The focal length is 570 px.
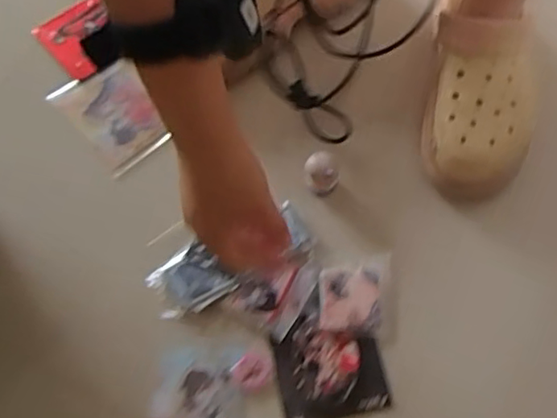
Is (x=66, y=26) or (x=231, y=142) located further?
(x=66, y=26)

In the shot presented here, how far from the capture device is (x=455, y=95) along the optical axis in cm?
54.3

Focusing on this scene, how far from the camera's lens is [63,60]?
0.69m

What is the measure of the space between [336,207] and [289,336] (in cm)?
13.9

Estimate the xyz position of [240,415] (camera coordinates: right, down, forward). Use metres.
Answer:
(-0.034, 0.186, 0.506)

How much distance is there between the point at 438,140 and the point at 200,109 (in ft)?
0.92

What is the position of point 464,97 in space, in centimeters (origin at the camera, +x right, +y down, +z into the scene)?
(17.9, -10.7, 54.0)

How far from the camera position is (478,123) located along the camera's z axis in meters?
0.53

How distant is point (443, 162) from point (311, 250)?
0.507 feet

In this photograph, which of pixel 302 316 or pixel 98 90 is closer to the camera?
pixel 302 316

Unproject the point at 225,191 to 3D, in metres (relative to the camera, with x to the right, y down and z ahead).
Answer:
(-0.035, -0.011, 0.400)

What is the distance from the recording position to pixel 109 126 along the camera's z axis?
2.097 ft

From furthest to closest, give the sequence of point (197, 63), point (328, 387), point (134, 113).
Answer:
point (134, 113)
point (328, 387)
point (197, 63)

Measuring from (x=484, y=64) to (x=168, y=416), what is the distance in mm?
443

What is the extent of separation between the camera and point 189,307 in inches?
21.44

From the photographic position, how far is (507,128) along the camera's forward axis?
0.53 meters

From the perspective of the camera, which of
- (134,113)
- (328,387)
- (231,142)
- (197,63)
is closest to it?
(197,63)

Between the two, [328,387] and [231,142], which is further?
[328,387]

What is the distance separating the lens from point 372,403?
500 mm

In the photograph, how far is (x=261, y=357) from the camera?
1.719 feet

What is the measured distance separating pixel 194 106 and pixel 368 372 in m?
0.29

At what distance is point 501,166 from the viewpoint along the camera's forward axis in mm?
535

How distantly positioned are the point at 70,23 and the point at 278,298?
0.41 metres
